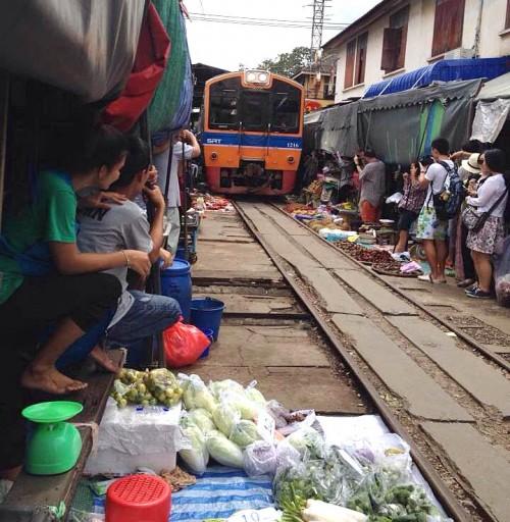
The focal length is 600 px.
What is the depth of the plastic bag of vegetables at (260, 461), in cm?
334.0
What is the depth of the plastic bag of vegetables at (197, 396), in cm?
372.7
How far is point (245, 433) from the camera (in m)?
3.465
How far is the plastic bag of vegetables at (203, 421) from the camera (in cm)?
356.8
